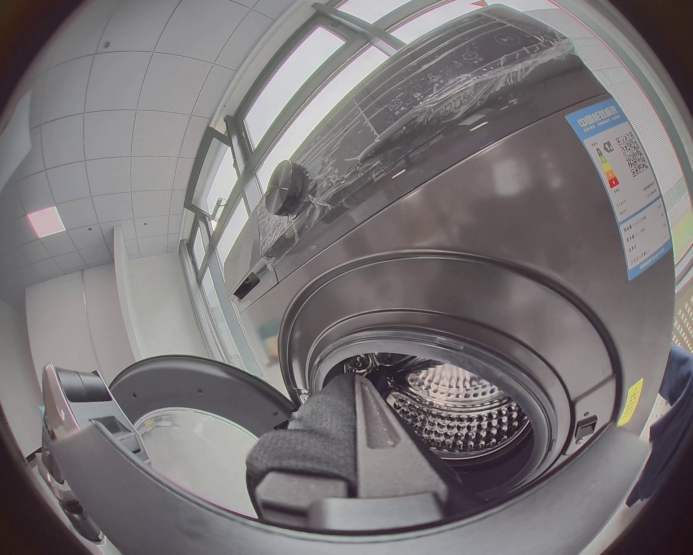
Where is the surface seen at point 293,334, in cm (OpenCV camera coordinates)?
(-7.7, 8.1, 25.6)

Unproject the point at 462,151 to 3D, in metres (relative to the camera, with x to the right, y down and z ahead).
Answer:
(0.073, -0.079, 0.092)

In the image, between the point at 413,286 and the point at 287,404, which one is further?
the point at 287,404

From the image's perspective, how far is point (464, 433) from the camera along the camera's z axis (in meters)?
0.324

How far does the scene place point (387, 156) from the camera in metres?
0.118

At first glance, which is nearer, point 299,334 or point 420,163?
point 420,163

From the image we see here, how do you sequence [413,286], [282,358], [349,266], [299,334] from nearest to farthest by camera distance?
[413,286], [349,266], [299,334], [282,358]

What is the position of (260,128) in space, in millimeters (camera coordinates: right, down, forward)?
(-830, -1420, 1393)

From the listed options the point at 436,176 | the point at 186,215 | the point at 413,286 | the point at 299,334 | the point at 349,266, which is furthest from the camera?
the point at 186,215

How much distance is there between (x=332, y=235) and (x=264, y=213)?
0.403 ft

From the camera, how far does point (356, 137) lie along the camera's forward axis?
0.127 m

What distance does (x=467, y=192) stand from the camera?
0.324 feet

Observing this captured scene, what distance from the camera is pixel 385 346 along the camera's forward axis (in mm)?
165

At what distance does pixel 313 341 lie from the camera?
235mm

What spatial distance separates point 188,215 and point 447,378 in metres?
3.898

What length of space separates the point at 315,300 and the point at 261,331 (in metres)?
0.170

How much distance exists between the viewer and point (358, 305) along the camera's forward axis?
180mm

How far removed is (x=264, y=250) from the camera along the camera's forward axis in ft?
0.741

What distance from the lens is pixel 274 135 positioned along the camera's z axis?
4.191ft

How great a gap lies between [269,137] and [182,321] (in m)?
3.438

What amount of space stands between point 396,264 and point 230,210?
232.5cm

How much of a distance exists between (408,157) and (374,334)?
15.0cm
